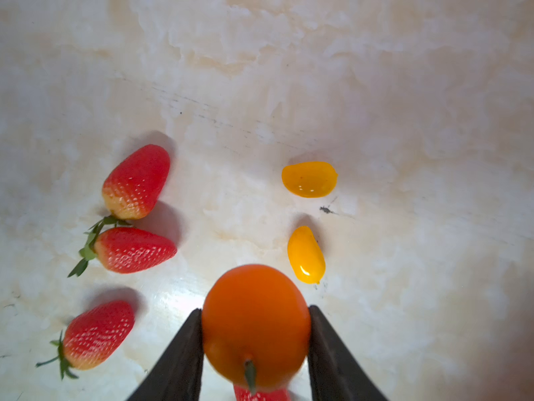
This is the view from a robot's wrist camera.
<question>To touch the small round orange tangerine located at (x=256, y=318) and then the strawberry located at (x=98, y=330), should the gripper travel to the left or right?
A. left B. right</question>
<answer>A</answer>
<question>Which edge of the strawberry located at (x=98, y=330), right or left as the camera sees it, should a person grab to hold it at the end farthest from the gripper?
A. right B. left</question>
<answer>B</answer>
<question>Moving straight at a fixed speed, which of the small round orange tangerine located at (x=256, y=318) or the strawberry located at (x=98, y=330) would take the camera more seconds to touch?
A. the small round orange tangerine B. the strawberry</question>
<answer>B</answer>
